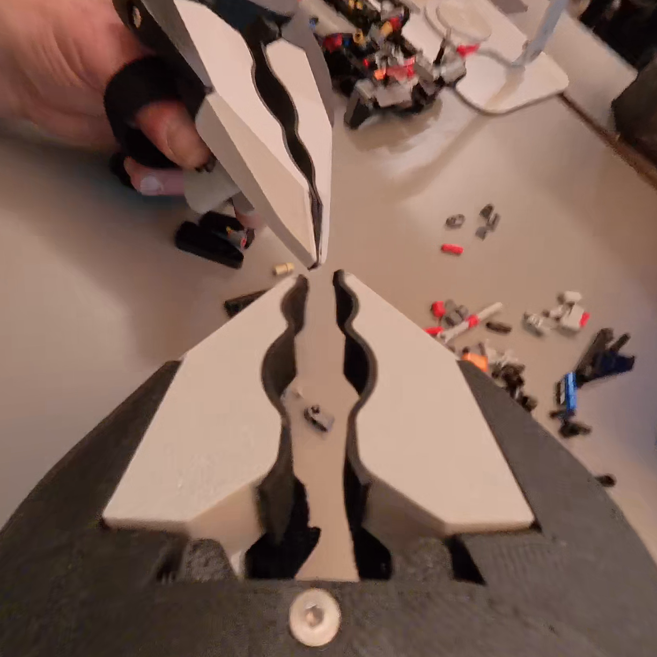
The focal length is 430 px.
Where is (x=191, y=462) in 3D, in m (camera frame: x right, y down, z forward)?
(-0.023, 0.022, 0.071)

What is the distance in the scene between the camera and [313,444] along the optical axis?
21.7cm

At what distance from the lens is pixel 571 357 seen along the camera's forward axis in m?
0.293

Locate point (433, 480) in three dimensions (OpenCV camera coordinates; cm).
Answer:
(1.7, 2.4, 7.1)

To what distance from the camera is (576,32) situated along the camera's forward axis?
0.533 m

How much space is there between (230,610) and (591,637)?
0.043 metres

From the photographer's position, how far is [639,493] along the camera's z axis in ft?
0.853

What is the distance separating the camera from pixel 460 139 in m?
0.367

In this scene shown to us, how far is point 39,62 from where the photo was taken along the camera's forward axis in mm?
184

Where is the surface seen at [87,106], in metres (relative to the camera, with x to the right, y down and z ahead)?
(-0.115, -0.106, 0.200)

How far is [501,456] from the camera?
75mm

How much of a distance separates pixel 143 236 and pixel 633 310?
0.349 m

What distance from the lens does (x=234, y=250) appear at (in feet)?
0.800

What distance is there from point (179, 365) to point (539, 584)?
73 mm

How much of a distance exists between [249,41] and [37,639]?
20.7 cm

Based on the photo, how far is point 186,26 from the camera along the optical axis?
0.144 metres
